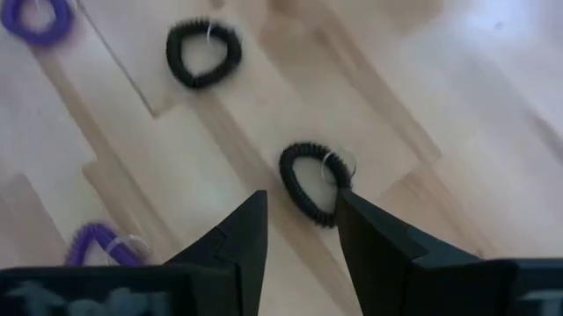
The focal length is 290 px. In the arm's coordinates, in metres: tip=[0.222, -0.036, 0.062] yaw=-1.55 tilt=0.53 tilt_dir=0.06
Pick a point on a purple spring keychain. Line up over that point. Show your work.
Purple spring keychain: pixel (44, 39)
Spot straight below the gripper: (300, 207)
Error right in the picture ≈ -0.176 m
Error up in the picture ≈ 0.115 m
Picture right, in the arm's axes = (cos(yaw), sin(yaw)) = (cos(-1.55), sin(-1.55)) = (0.021, -1.000)
Picture up, in the arm's axes = (-sin(yaw), cos(yaw)) = (1.000, 0.021)
Move = error right × picture right + error up × picture up = -0.176 × (0.021, -1.000) + 0.115 × (1.000, 0.021) = (0.111, 0.178) m
Goal = tip + move = (0.222, -0.036) + (0.111, 0.178) = (0.333, 0.142) m
Distance to move = √(0.111² + 0.178²) = 0.210 m
Lined up already (within 0.02 m)? 0.210 ≥ 0.02, so no
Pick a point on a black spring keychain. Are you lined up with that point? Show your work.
Black spring keychain: pixel (190, 29)
Spot straight below the gripper: (300, 207)
Error right in the picture ≈ -0.074 m
Error up in the picture ≈ 0.122 m
Picture right, in the arm's axes = (cos(yaw), sin(yaw)) = (cos(-1.55), sin(-1.55)) = (0.021, -1.000)
Picture up, in the arm's axes = (-sin(yaw), cos(yaw)) = (1.000, 0.021)
Move = error right × picture right + error up × picture up = -0.074 × (0.021, -1.000) + 0.122 × (1.000, 0.021) = (0.120, 0.077) m
Goal = tip + move = (0.222, -0.036) + (0.120, 0.077) = (0.342, 0.041) m
Distance to move = √(0.120² + 0.077²) = 0.143 m
Lined up (within 0.02 m)? 0.143 ≥ 0.02, so no
